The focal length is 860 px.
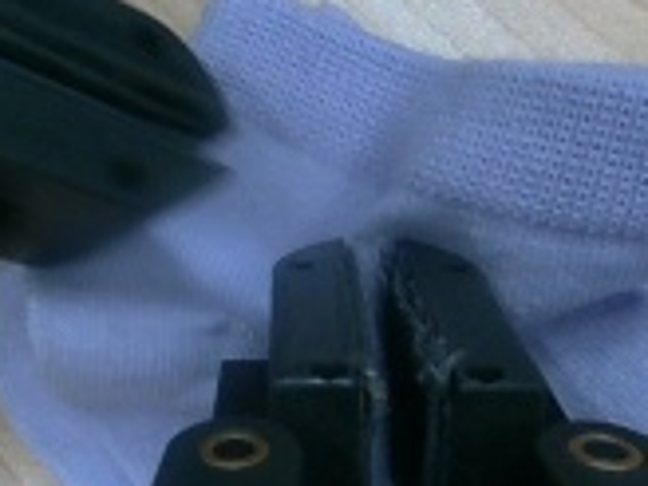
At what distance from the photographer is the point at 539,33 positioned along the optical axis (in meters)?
0.132

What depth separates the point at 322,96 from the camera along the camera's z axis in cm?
10.4

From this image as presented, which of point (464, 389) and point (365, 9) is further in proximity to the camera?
point (365, 9)

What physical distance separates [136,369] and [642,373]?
0.055 meters

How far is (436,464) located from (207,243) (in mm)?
44

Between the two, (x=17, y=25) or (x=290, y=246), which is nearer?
(x=17, y=25)

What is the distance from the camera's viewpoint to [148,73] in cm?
8.2

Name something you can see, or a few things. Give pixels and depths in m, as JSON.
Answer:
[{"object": "sock", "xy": [555, 144], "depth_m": 0.079}]

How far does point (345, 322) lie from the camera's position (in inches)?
3.15

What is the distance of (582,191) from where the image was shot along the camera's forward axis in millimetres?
78

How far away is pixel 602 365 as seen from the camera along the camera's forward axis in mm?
89

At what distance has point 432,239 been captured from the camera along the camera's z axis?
92 millimetres

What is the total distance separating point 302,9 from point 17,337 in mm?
58

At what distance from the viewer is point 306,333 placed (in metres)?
0.078

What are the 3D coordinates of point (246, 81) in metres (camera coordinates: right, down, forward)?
(-0.010, -0.021, 0.110)

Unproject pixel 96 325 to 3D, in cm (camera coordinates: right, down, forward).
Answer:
(-2.6, 1.0, 9.9)

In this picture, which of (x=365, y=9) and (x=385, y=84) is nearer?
(x=385, y=84)

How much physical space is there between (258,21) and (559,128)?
45 millimetres
